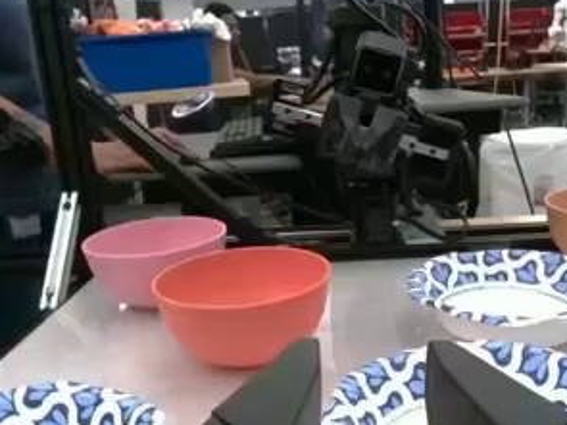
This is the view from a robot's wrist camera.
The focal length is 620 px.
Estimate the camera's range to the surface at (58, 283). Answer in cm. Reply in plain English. About 72.2 cm from the camera.
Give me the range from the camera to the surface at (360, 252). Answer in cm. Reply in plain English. Roughly 76.9 cm.
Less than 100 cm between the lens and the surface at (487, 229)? yes
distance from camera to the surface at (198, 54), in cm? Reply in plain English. Somewhere near 239.7 cm.
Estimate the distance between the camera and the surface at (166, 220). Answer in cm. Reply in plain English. About 74.4 cm from the camera.
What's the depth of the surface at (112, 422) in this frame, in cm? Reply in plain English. Maybe 36.5 cm.
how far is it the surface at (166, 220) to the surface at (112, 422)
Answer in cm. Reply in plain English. 39.8 cm or so.
